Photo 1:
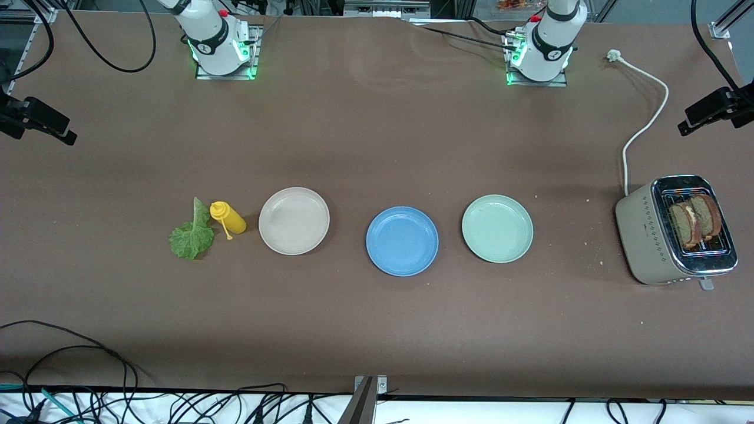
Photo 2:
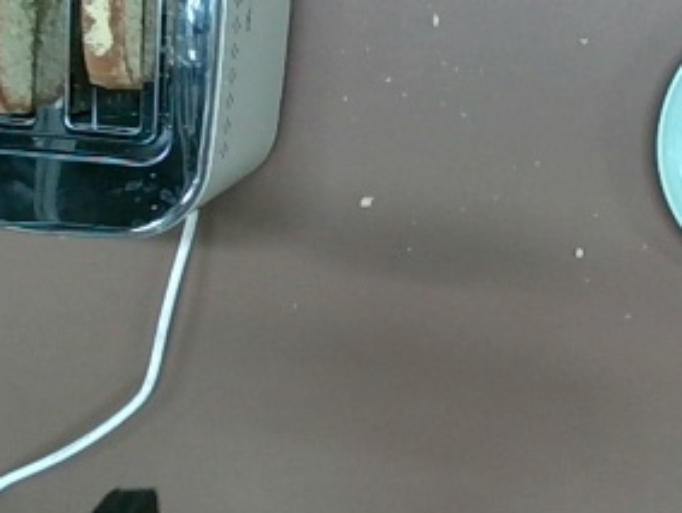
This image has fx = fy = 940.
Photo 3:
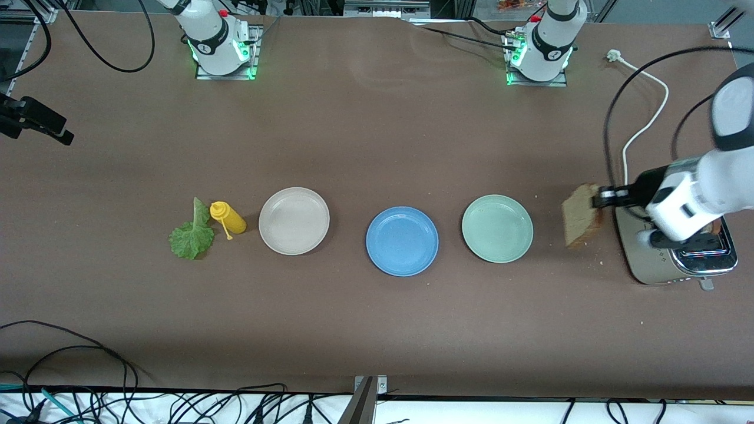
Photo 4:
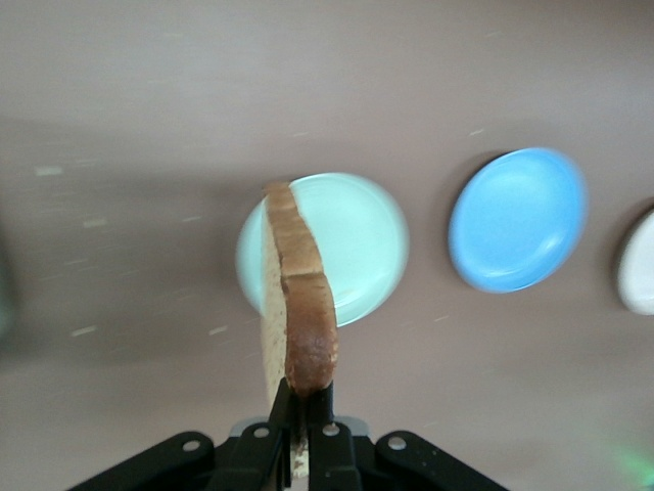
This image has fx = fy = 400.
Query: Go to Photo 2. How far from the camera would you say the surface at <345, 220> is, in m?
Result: 0.653 metres
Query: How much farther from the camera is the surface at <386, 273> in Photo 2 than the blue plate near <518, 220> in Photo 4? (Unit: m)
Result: 0.119 metres
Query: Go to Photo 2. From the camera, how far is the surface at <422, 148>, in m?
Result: 0.632 metres
